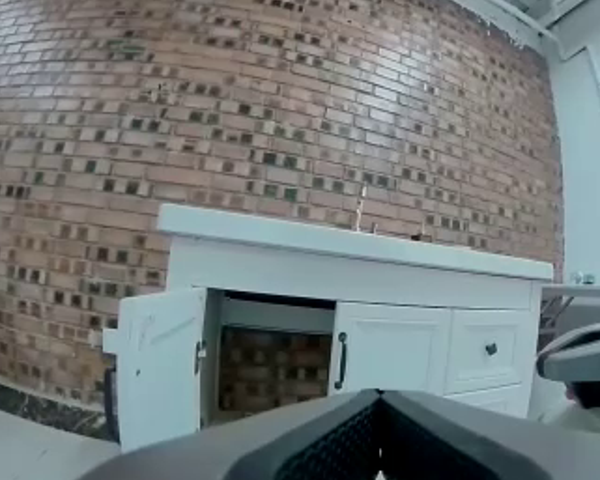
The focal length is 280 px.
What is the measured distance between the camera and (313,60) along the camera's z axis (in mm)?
1165

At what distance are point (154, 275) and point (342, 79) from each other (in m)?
1.10

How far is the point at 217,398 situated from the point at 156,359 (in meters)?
0.77

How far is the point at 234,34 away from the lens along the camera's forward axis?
113.6 centimetres

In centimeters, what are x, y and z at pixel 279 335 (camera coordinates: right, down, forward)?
(-8.5, 35.0, 103.1)

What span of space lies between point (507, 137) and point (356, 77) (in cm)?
92.7

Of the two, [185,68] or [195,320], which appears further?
[185,68]

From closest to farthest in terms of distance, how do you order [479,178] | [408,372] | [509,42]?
[408,372]
[479,178]
[509,42]

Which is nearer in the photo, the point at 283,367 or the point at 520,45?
the point at 283,367

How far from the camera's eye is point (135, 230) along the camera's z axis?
101.2cm

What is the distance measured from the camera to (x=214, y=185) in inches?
41.67

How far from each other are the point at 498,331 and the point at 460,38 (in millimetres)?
1705

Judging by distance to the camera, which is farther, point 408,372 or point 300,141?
point 300,141

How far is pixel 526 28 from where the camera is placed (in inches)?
57.69

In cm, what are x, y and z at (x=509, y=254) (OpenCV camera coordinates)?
(105.9, 6.9, 117.8)

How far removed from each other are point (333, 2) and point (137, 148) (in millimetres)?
1152

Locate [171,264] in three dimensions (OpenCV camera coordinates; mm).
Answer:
(-257, 46, 566)

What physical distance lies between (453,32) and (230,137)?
1.44 m

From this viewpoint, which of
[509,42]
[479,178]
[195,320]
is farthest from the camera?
[509,42]

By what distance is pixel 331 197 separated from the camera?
1.10 meters

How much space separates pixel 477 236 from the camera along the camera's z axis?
1.17 metres

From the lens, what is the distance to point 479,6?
1397 millimetres

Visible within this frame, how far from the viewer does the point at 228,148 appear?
3.542 ft
